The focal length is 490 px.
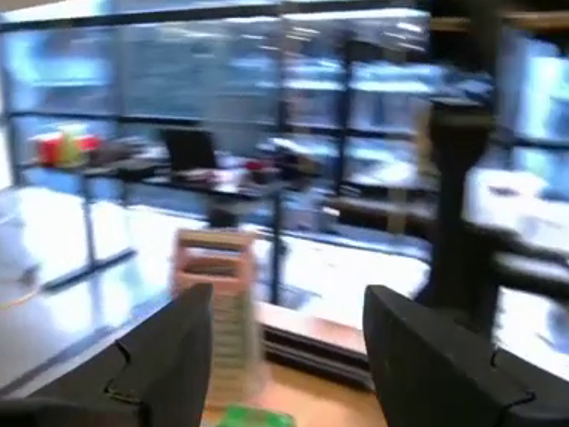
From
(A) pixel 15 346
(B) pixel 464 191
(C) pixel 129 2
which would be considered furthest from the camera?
(C) pixel 129 2

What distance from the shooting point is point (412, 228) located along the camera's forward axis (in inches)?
44.81

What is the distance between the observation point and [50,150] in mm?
2495

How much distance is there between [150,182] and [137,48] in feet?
6.444

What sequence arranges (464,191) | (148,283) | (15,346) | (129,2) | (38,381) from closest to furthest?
(464,191), (38,381), (15,346), (148,283), (129,2)

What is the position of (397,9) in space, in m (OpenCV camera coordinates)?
(0.678, -1.237, 3.018)

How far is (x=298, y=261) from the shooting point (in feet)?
10.083

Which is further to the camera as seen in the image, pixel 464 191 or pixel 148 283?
pixel 148 283

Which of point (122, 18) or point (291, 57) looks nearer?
point (291, 57)

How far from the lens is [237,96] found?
3.509 m

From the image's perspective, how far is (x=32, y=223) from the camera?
12.566 ft

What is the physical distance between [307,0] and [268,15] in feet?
0.935

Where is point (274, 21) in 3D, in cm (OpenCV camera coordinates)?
(-7.3, -129.7, 329.8)

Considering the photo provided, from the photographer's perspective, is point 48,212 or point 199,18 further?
point 48,212

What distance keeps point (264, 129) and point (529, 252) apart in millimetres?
2549

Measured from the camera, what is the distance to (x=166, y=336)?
0.076m

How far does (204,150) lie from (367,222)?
1.333 meters

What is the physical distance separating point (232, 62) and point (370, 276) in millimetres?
1787

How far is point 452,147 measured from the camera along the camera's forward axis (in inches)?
22.50

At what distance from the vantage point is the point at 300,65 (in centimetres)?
328.9

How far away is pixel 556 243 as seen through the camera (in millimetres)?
1142

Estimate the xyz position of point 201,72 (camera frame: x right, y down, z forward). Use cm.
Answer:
(-62.5, -104.8, 358.2)

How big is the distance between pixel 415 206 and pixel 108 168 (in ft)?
5.573
